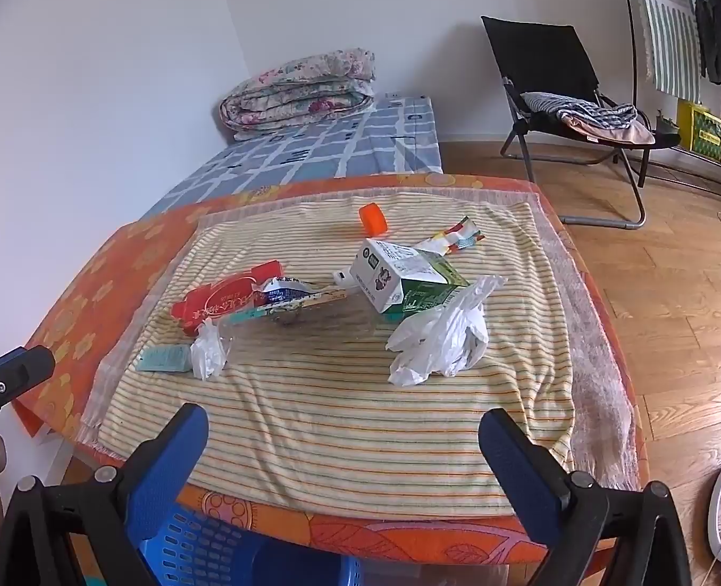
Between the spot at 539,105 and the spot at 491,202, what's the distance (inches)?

24.9 inches.

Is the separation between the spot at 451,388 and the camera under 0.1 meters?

No.

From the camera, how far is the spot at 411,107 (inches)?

51.6 inches.

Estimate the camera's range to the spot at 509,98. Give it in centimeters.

107.7 centimeters.

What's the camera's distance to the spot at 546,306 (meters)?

0.332 meters.

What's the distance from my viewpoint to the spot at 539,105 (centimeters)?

79.1 centimeters.

